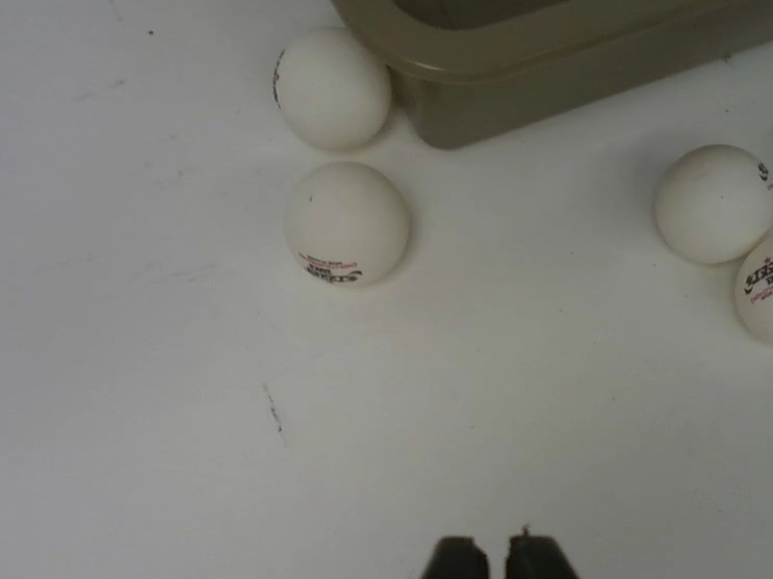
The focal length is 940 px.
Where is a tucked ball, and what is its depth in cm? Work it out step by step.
Position in the image: (333, 81)
Edges: (285, 50), (376, 132)
Size in pixels = √((376 - 285)² + (132 - 50)²) = 122 px
Real size ≈ 4.0 cm
Depth = focal length · real size / size in pixels = 940 · 4.0 / 122 = 30.8 cm
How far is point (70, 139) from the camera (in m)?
0.335
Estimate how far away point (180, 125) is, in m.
0.342
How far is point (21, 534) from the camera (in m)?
0.283
